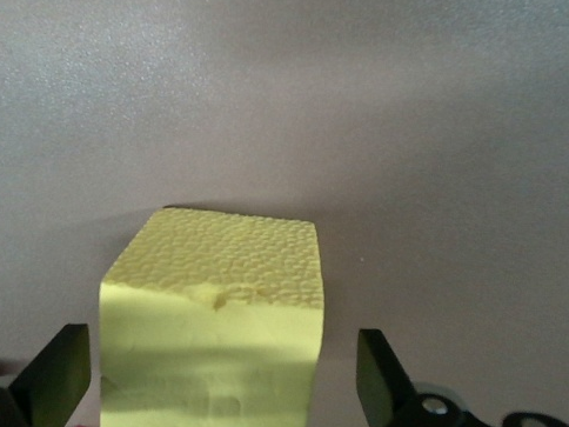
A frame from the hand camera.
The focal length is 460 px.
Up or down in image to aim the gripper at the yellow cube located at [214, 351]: up
